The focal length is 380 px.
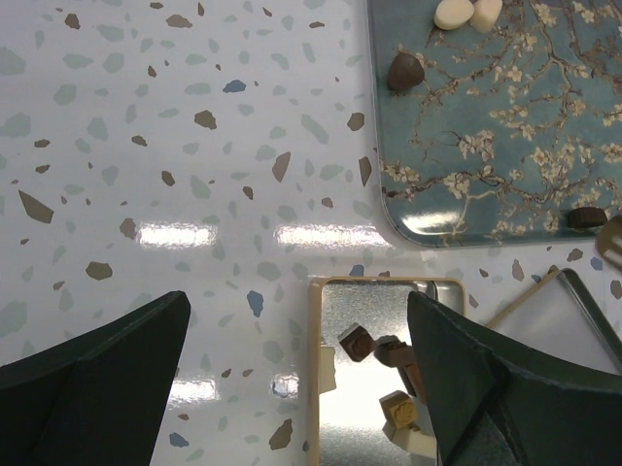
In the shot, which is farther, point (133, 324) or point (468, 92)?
point (468, 92)

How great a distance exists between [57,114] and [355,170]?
0.243 m

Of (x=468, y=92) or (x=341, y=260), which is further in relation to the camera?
(x=468, y=92)

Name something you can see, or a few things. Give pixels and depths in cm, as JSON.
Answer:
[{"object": "chocolate", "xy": [356, 342], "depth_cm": 30.2}]

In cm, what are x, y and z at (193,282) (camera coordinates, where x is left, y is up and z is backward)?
(9.8, -3.7, -30.1)

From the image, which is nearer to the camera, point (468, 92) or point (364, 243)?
point (364, 243)

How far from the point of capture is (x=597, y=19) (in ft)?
1.272

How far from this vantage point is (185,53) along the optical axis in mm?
315

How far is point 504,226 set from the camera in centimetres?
34.9

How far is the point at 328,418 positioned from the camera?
1.011 ft

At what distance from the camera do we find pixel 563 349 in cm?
35.4

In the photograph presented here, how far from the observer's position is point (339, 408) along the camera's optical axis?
0.310 meters

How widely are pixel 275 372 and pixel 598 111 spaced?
1.317 ft

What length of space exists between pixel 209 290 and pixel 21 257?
0.140 meters

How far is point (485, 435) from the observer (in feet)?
0.268

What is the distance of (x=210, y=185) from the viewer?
310mm

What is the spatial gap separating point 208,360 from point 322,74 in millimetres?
261

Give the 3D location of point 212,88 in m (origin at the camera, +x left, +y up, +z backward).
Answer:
(0.088, 0.124, -0.317)
